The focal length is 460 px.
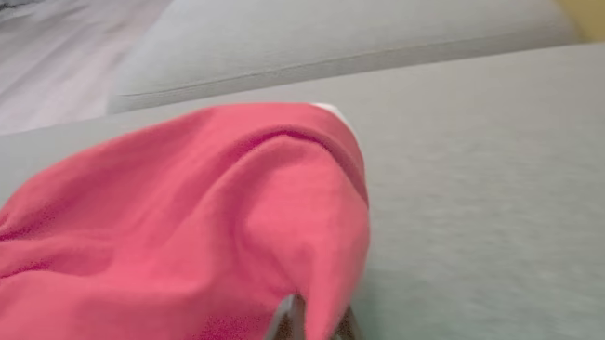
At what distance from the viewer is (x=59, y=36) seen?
98.19 inches

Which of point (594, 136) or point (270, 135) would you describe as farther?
point (594, 136)

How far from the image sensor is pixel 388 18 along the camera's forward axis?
0.541 metres

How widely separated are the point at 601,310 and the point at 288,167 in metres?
0.110

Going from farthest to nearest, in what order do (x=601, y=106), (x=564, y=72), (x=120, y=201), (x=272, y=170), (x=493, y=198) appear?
(x=564, y=72), (x=601, y=106), (x=493, y=198), (x=120, y=201), (x=272, y=170)

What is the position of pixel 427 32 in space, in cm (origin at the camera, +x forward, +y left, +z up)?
(51.6, -13.0, 14.0)

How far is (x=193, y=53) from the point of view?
56.3 centimetres

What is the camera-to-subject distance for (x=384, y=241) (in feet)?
0.589

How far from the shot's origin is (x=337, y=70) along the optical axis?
1.699 ft

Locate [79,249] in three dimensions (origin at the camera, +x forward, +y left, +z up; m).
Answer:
(0.132, 0.065, -0.023)

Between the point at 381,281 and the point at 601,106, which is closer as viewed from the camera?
the point at 381,281

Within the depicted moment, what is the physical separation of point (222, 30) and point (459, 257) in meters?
0.488

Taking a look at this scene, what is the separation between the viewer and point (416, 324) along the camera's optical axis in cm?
14.4

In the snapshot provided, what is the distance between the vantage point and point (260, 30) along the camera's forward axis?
569 millimetres

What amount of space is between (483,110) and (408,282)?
0.141 meters

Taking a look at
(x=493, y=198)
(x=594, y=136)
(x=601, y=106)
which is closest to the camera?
(x=493, y=198)

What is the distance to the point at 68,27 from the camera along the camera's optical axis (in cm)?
265.0

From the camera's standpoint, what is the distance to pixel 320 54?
523 mm

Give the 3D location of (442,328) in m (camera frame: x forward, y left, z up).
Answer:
(0.141, -0.046, -0.051)

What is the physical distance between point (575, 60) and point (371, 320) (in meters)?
0.261

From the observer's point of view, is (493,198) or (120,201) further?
(493,198)

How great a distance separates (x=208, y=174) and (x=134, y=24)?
2504 mm
